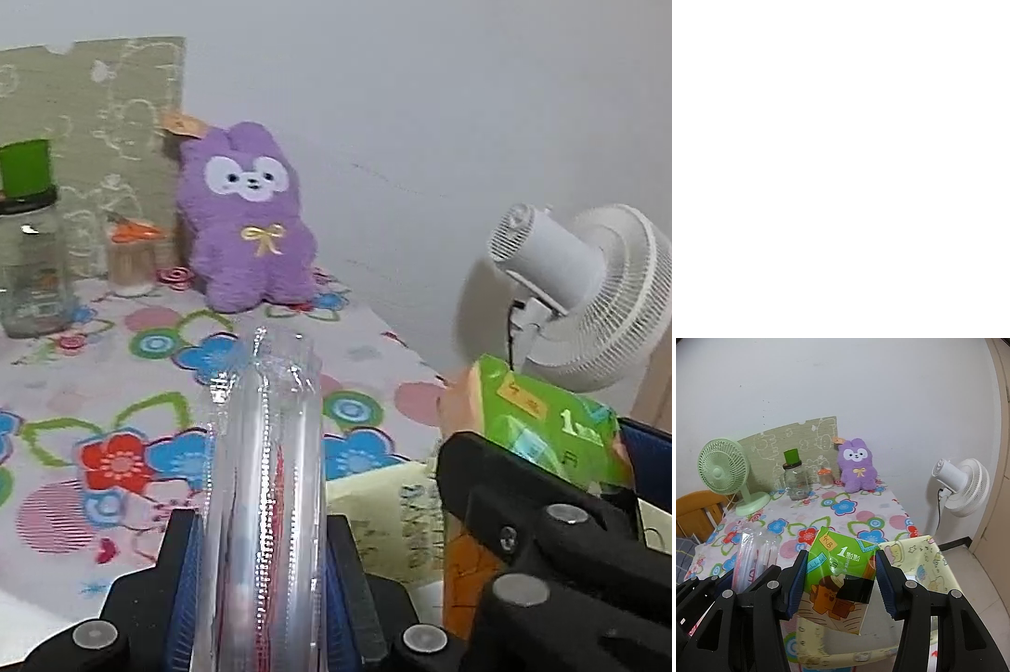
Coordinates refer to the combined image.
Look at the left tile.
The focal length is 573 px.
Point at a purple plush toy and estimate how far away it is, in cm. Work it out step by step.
Location: (248, 223)
Opposite edges: (185, 230), (301, 209)
Apparent span = √((301 - 185)² + (230 - 209)²) = 118 px
Real span ≈ 12.5 cm
Depth = focal length × real span / apparent span = 573 × 12.5 / 118 = 60.7 cm
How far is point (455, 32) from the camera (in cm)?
63.7
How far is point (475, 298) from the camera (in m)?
0.88
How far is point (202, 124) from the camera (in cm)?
60.5
